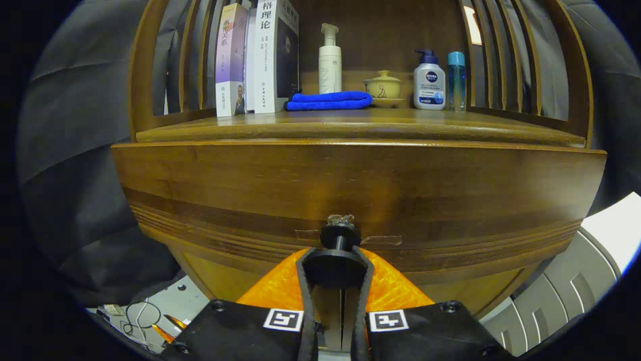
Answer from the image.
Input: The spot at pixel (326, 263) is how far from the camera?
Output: 11.9cm
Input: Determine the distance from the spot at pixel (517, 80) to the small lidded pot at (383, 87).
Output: 24.5cm
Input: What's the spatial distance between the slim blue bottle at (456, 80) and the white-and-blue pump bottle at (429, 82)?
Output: 6.1cm
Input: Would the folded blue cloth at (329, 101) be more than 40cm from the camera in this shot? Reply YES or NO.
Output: NO
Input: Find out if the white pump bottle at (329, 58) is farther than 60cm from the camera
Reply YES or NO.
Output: NO
